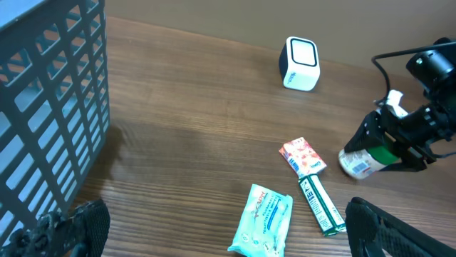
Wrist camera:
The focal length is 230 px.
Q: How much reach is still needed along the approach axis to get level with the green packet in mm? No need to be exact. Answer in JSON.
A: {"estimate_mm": 191}
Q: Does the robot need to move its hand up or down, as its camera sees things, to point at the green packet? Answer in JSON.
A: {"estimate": "down"}
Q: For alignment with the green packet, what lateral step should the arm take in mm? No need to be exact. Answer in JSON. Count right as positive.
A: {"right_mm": 156}
